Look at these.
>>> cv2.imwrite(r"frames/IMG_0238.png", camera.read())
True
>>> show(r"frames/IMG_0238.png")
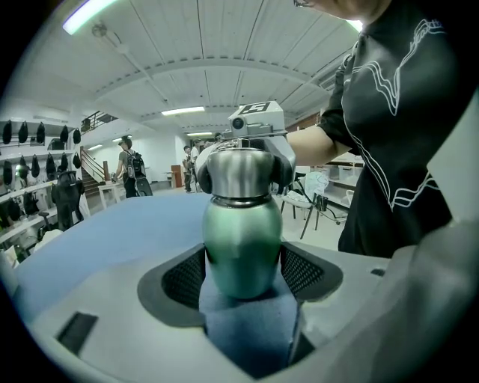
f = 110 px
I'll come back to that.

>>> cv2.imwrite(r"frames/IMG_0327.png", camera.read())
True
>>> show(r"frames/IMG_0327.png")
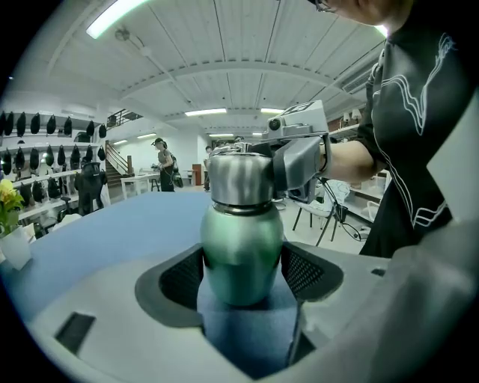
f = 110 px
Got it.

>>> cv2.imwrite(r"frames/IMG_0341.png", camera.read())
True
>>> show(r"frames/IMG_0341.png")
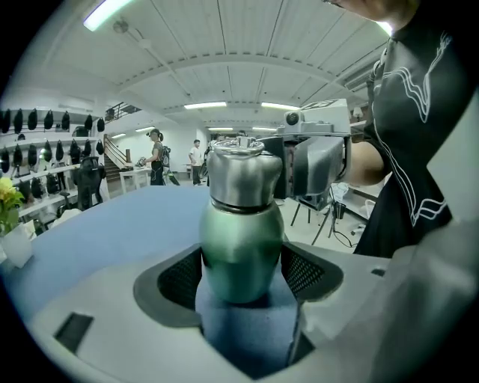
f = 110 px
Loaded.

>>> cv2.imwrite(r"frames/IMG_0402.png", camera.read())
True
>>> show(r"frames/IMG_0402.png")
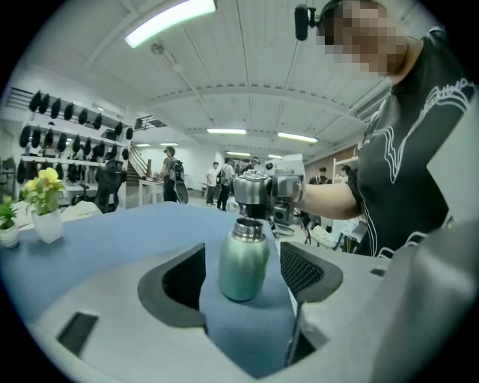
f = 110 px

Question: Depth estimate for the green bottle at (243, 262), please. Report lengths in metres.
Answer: 0.13 m

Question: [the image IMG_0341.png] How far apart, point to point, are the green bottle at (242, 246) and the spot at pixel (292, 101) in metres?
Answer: 4.21 m

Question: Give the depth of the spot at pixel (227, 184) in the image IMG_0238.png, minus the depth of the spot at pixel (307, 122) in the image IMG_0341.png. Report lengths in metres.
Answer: -0.04 m

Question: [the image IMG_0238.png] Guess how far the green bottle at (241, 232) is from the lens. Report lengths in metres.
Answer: 0.06 m

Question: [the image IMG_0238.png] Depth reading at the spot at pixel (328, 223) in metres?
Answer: 1.51 m

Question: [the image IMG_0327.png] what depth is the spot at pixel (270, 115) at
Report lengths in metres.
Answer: 3.57 m

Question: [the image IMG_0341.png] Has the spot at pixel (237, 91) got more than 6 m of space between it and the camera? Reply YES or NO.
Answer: NO

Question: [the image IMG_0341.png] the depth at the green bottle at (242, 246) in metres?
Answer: 0.08 m

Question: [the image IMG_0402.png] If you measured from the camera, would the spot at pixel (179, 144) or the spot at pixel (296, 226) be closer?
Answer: the spot at pixel (296, 226)

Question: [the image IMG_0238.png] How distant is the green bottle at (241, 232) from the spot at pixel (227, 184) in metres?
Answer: 0.03 m

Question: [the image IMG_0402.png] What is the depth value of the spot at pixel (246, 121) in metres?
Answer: 3.22 m

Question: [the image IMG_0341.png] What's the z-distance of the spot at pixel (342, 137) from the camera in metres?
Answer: 0.09 m

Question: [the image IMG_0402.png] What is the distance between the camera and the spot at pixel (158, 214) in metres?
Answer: 0.41 m

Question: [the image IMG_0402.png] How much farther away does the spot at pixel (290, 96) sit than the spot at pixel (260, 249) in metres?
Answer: 1.57 m

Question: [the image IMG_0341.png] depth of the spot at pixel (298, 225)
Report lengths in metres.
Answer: 1.57 m

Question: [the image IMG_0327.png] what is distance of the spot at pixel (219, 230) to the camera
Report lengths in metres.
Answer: 0.08 m

